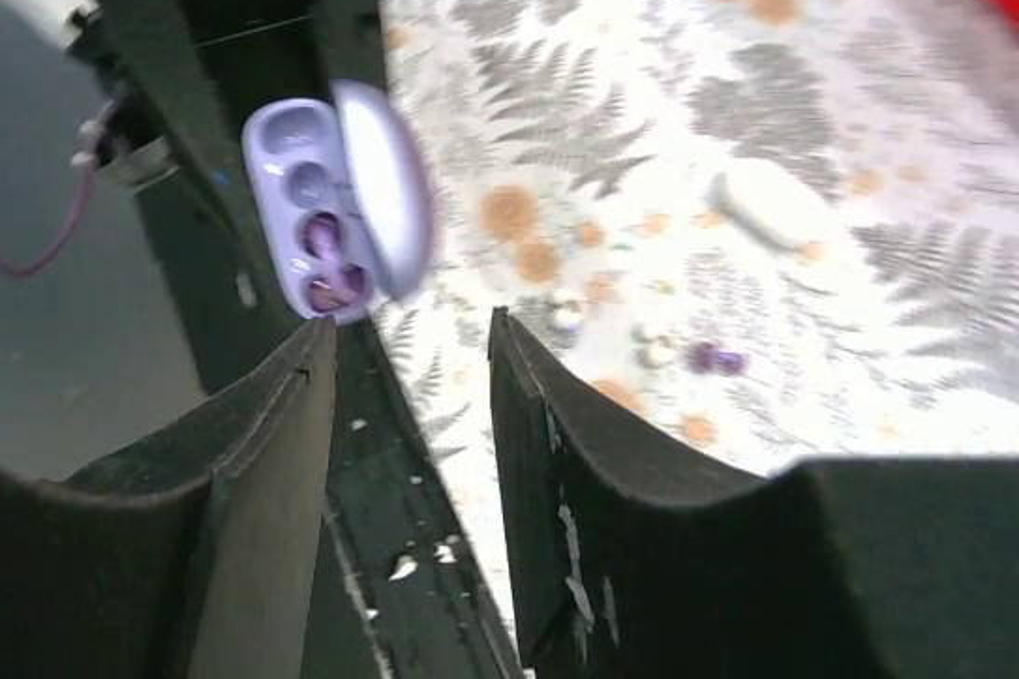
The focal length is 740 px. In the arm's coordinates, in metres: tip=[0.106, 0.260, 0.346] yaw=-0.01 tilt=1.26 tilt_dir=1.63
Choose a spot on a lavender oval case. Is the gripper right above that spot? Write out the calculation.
Lavender oval case: pixel (295, 158)
Spot straight below the gripper: (541, 467)
Error right in the image ≈ -0.040 m
Error up in the image ≈ 0.058 m
Image right, in the arm's axes = (cos(yaw), sin(yaw)) = (cos(-0.01), sin(-0.01)) = (1.000, -0.010)
Image up, in the arm's axes = (-sin(yaw), cos(yaw)) = (0.010, 1.000)
Move = error right × image right + error up × image up = -0.040 × (1.000, -0.010) + 0.058 × (0.010, 1.000) = (-0.039, 0.058) m
Target = tip + move = (0.106, 0.260) + (-0.039, 0.058) = (0.067, 0.318) m
Distance to move = √((-0.039)² + 0.058²) = 0.070 m
Lined up (within 0.02 m)? 0.070 ≥ 0.02, so no
